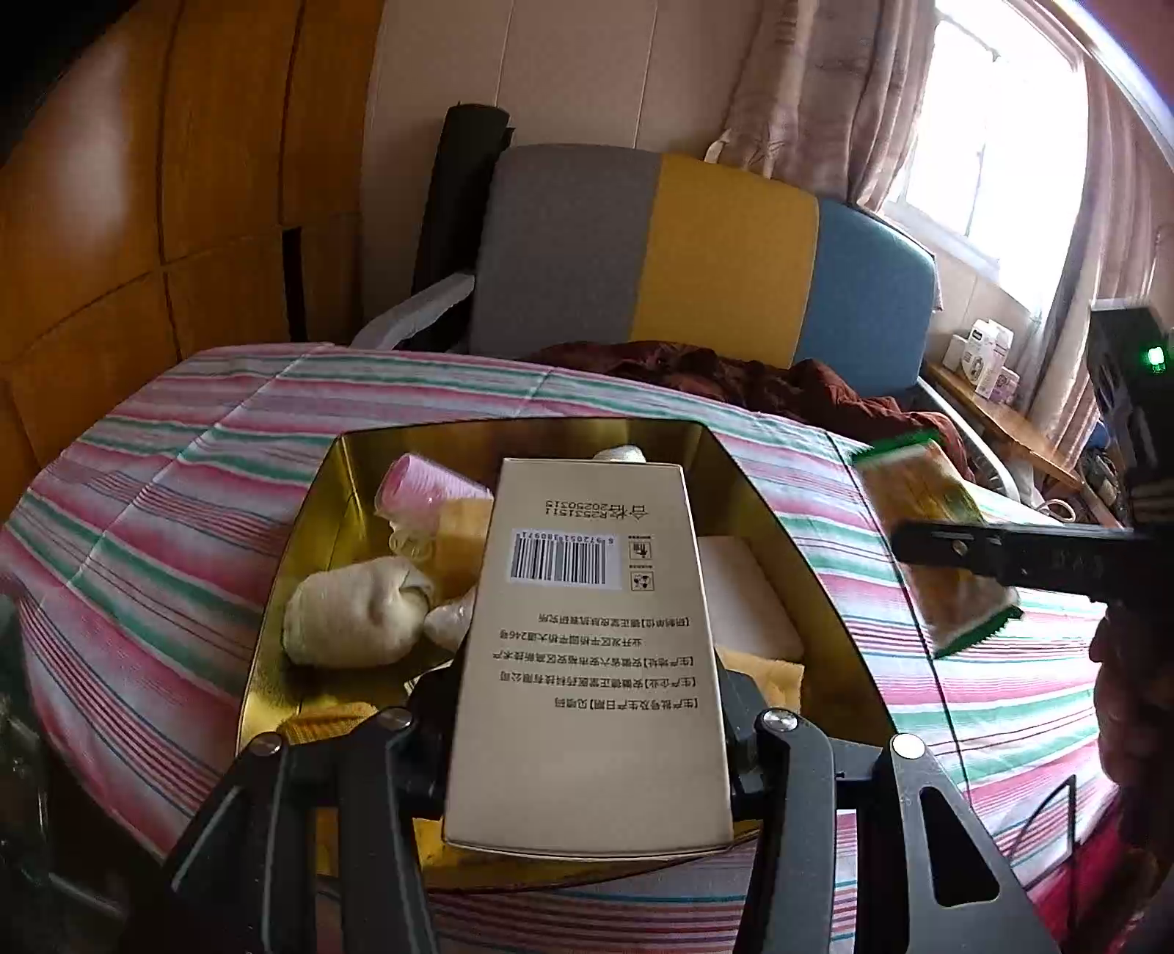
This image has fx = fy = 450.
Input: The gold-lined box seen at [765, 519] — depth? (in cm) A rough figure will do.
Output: 26 cm
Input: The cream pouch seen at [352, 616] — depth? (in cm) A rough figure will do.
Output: 18 cm
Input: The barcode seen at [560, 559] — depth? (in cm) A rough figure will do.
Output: 10 cm
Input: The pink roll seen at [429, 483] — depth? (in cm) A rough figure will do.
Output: 24 cm
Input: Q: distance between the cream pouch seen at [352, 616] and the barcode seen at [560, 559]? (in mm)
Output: 136 mm
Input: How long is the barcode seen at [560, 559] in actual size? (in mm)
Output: 24 mm
